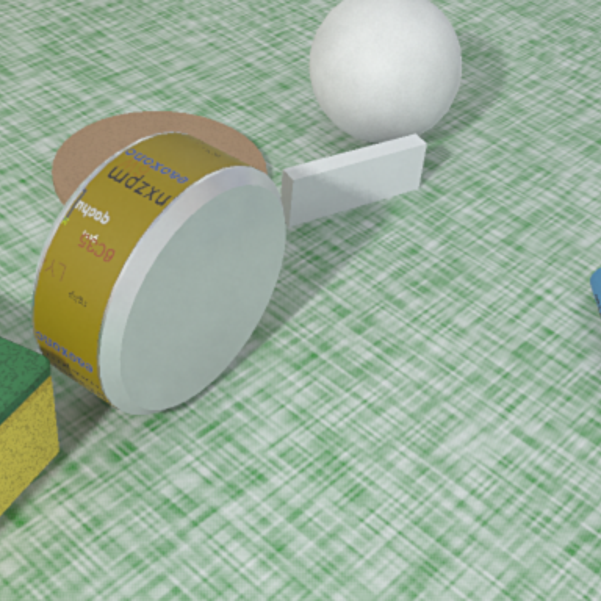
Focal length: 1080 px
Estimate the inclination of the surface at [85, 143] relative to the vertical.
about 90°
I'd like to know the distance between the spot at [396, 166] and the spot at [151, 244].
about 6.8 inches
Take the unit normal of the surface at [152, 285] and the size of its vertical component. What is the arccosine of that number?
about 90°
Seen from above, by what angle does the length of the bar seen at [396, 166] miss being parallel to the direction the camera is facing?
about 56°
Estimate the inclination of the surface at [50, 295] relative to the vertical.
about 19°
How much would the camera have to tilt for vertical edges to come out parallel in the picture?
about 41°
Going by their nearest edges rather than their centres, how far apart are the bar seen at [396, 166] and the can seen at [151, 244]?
about 2.0 inches
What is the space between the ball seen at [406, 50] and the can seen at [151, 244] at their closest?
about 4.0 inches
